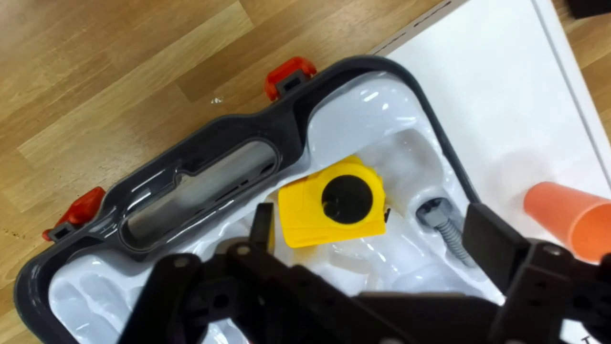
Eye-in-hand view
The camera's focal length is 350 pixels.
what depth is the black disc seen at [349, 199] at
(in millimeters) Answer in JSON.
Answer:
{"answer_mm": 198}
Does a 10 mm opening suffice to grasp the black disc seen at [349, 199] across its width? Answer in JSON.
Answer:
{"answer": false}
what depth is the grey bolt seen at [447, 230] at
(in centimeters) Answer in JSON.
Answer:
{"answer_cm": 20.9}
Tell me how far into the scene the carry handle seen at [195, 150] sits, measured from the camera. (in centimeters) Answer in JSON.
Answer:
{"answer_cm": 18.7}
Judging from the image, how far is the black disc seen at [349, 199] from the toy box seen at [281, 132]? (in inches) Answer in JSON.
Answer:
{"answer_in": 2.1}
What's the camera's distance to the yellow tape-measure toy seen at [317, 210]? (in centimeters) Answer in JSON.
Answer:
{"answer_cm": 19.7}
